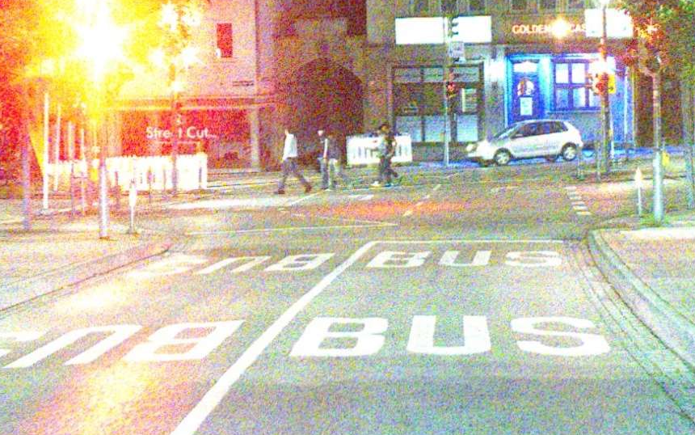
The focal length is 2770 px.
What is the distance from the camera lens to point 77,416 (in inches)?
631

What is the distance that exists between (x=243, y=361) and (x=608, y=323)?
14.7ft

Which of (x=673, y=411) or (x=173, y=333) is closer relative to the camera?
(x=673, y=411)

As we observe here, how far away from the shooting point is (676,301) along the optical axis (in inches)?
906

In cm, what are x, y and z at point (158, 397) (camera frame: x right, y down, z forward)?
(-116, 109, 1700)

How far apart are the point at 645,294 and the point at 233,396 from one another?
10.3 m

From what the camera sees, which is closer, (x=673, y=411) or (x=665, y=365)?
(x=673, y=411)

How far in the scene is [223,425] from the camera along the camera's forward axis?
49.6 ft

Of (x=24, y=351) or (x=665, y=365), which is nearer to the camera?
(x=665, y=365)

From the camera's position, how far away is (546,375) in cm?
1794

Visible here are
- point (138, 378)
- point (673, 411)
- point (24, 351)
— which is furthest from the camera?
point (24, 351)

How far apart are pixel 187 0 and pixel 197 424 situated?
55.4 m

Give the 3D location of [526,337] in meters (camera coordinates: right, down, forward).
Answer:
(1.38, 0.92, 21.36)

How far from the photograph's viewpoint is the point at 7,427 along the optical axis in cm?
1564

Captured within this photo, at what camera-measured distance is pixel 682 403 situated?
632 inches

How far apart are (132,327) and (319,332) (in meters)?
2.62

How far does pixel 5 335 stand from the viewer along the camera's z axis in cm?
2379

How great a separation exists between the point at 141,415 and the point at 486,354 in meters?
4.35

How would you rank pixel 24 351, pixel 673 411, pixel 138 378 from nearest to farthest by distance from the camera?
pixel 673 411 < pixel 138 378 < pixel 24 351

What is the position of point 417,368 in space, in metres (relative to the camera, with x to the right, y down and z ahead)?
(0.47, 1.01, 18.64)

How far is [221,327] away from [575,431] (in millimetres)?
8865

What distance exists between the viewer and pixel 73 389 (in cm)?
1800

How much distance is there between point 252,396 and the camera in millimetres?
16832
